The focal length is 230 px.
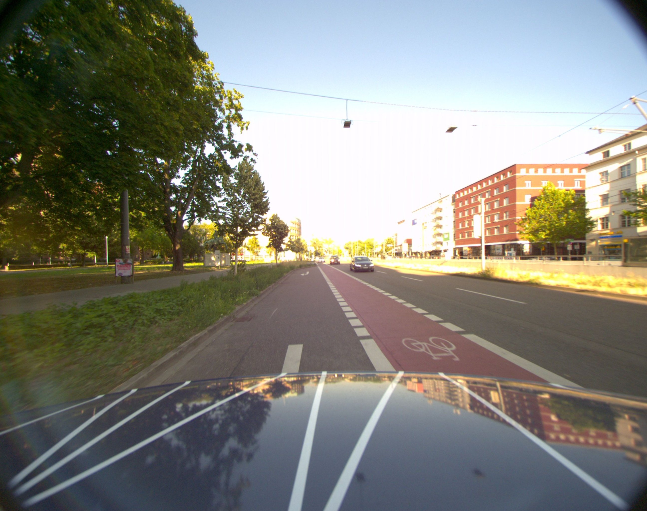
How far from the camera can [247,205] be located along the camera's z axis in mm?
12565

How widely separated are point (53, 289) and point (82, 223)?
12.0 metres

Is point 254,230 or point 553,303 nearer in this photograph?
point 553,303

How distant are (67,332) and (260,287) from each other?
19.9ft

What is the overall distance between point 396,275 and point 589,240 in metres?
40.6

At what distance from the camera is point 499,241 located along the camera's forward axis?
52522 mm

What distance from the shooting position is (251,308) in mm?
7913

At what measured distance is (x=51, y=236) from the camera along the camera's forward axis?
14680 millimetres

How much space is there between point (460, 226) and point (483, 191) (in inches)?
472

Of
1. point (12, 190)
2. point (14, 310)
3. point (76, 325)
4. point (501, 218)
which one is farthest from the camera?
point (501, 218)

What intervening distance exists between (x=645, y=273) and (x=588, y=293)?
4855mm

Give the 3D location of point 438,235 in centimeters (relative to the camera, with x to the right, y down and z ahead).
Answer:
(3938, -780, 7892)

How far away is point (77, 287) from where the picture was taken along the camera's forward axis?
10.7 m

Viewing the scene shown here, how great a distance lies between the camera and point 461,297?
8.24 meters

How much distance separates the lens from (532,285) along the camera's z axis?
30.4ft

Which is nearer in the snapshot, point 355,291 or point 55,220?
point 355,291

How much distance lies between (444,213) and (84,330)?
84390mm

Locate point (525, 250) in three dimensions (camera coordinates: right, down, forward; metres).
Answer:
(42.35, -1.68, 47.84)

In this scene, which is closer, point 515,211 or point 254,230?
point 254,230

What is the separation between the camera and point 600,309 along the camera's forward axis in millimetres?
6130

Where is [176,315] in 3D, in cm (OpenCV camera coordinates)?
(-373, 144, 573)

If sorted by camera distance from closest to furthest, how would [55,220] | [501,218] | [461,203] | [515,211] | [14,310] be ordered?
1. [14,310]
2. [55,220]
3. [515,211]
4. [501,218]
5. [461,203]

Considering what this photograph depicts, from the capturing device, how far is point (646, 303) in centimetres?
610
